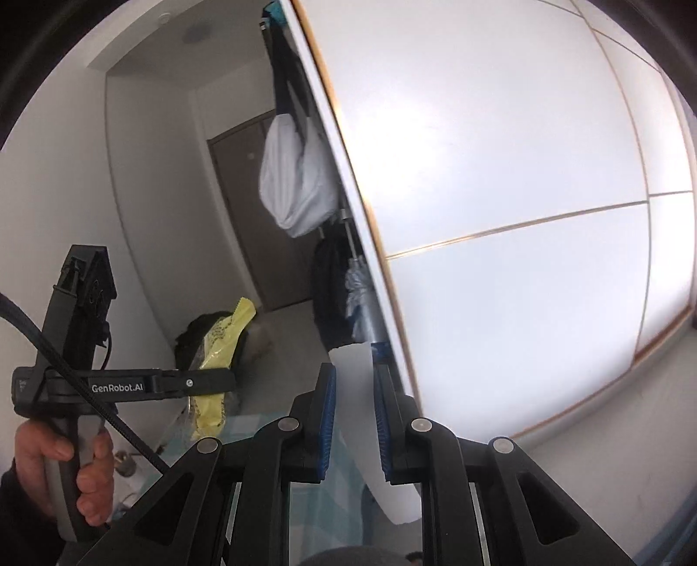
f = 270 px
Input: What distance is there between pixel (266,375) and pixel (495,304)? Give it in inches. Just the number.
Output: 56.6
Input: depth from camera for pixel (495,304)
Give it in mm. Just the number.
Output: 443
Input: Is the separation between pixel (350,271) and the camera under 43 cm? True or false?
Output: False.
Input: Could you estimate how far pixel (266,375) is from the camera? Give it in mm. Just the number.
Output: 1548
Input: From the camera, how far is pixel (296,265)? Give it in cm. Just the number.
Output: 267.9
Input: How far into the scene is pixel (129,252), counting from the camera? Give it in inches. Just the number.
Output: 44.4
